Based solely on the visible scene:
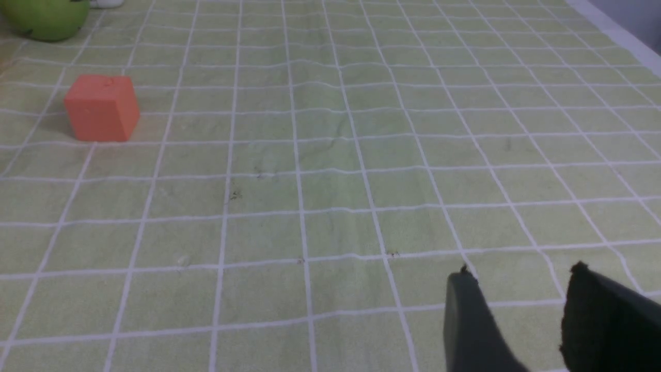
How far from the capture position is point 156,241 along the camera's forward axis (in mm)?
277

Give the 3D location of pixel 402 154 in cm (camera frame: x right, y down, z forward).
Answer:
(4.5, -2.9, 34.4)

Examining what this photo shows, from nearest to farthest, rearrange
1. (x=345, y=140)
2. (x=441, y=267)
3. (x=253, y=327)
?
(x=253, y=327) < (x=441, y=267) < (x=345, y=140)

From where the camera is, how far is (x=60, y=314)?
9.33 inches

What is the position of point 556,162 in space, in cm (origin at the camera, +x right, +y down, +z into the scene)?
(15.9, -2.4, 34.6)

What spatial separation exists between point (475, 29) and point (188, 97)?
318mm

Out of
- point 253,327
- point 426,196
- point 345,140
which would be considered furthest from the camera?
point 345,140

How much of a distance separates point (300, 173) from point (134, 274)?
0.407 ft

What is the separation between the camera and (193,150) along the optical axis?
0.344 meters

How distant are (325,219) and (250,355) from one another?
0.098 metres

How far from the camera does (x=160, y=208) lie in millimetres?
298

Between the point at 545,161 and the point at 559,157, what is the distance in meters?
0.014

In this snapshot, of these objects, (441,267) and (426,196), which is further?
(426,196)

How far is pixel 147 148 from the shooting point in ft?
1.126

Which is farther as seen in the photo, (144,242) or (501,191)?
(501,191)

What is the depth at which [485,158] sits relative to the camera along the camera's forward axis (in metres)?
0.345

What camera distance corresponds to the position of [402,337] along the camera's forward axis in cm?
23.3

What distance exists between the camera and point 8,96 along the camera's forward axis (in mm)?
384

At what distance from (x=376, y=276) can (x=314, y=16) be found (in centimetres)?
37.0

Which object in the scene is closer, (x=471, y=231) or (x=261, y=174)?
(x=471, y=231)

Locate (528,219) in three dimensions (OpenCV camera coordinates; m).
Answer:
(0.119, 0.016, 0.298)

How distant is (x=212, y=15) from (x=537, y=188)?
1.312 feet

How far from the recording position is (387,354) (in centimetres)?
22.6
